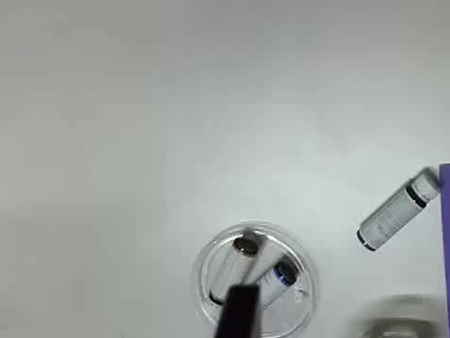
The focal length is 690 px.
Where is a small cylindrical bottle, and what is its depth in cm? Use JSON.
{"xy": [411, 198], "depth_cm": 58.3}
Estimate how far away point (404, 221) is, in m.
0.595
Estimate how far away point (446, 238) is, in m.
0.602
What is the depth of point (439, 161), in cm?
58.2
